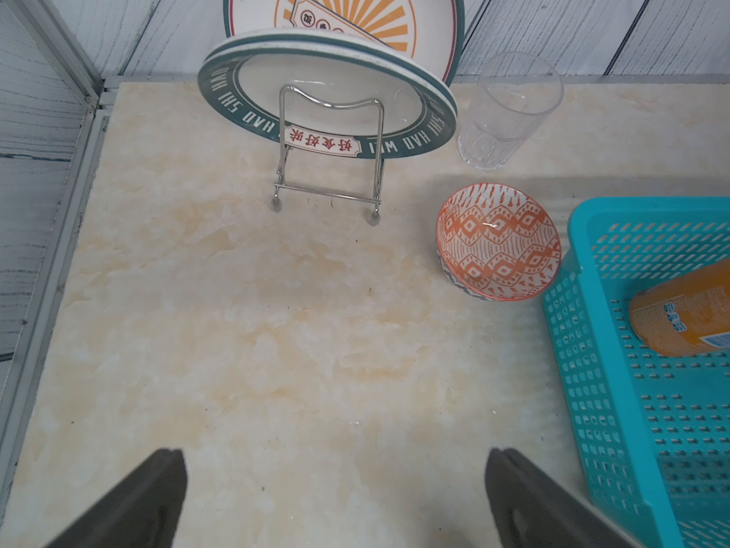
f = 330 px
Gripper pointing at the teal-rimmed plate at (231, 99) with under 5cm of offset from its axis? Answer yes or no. no
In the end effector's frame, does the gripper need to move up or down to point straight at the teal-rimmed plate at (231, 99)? In the gripper's own frame, pointing straight at the teal-rimmed plate at (231, 99) requires the gripper to move up.
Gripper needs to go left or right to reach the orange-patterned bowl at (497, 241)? Right, as far as I can tell.
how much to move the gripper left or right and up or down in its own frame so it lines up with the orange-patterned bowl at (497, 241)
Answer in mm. Move the gripper 182mm to the right and 43mm down.
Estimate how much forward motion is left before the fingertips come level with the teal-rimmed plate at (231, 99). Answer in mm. Approx. 245mm.
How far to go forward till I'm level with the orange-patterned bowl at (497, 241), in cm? About 26.3cm.
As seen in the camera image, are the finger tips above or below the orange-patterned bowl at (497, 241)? In the camera image, the finger tips are below the orange-patterned bowl at (497, 241).
